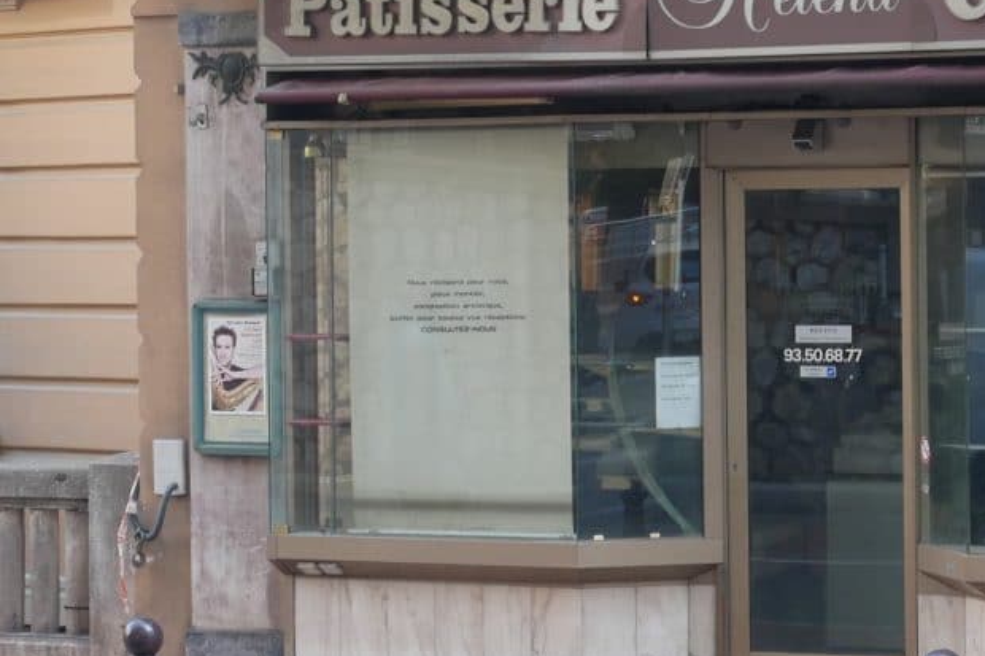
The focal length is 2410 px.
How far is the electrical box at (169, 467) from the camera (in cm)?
1200.0
